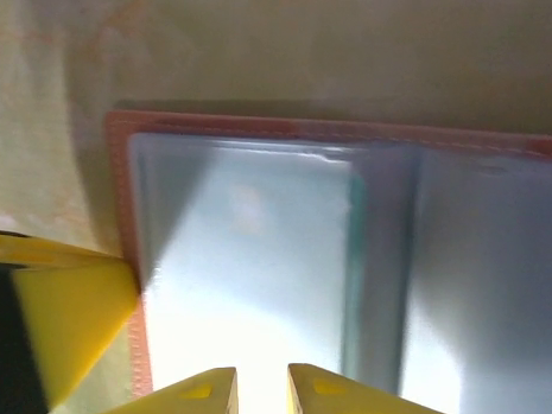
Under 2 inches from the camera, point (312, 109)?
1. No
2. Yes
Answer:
1.
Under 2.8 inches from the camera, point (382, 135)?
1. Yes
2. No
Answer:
2.
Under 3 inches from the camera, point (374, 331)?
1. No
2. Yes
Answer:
1.
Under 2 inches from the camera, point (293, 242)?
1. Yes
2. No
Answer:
2.
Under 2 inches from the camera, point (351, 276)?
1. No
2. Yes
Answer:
1.
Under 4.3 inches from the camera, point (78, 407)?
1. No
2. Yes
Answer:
1.
